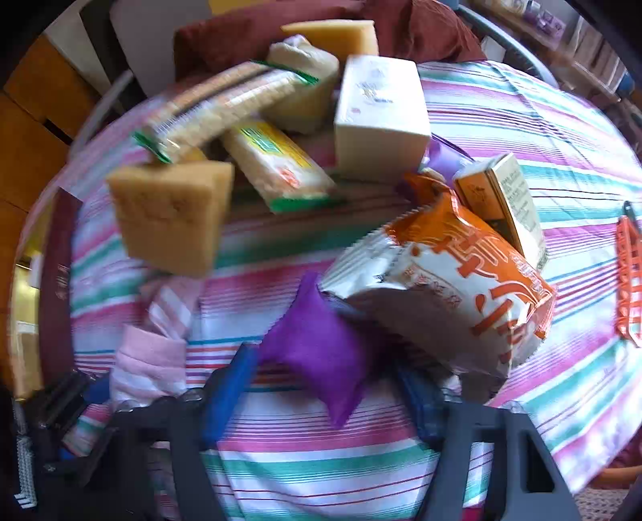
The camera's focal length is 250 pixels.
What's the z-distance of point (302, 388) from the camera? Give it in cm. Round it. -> 13
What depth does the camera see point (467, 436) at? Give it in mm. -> 53
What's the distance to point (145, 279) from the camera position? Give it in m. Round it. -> 0.17
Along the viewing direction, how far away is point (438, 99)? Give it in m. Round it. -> 0.18
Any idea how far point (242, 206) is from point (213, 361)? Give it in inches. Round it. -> 4
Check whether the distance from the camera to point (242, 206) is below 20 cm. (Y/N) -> Y
